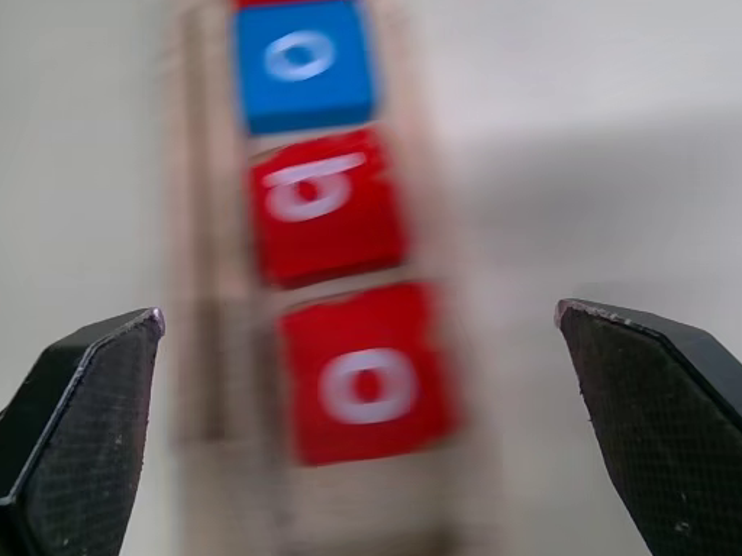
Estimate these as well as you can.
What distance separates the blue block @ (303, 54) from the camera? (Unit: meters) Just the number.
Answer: 0.148
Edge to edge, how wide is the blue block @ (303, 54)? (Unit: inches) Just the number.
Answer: 1.3
